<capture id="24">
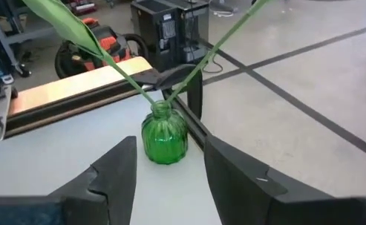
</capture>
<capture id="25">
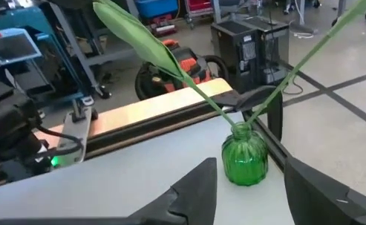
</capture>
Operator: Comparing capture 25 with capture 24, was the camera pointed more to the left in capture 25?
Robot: yes
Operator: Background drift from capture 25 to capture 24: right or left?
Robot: left
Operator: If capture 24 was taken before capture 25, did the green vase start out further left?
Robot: yes
